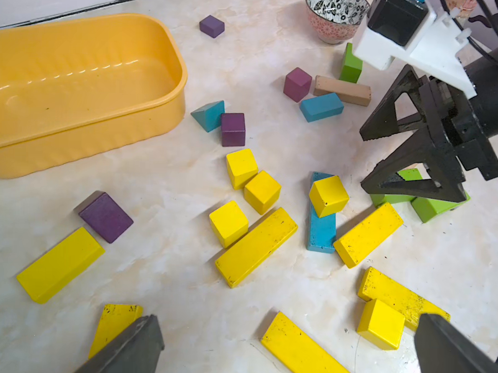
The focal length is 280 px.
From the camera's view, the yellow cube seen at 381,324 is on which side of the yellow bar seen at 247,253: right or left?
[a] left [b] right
[b]

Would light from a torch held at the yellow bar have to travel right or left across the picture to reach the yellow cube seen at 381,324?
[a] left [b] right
[b]

